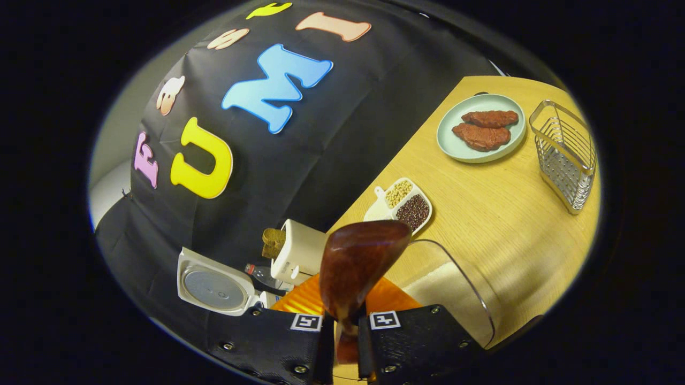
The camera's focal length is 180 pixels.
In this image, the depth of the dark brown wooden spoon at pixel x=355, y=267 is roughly 6.0 centimetres.
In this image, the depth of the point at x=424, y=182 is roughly 31.4 centimetres.
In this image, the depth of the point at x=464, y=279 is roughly 14.5 centimetres.
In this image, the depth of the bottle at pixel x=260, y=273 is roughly 34.7 centimetres.
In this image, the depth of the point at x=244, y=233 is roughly 64.6 centimetres.
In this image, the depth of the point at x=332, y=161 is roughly 55.2 centimetres.
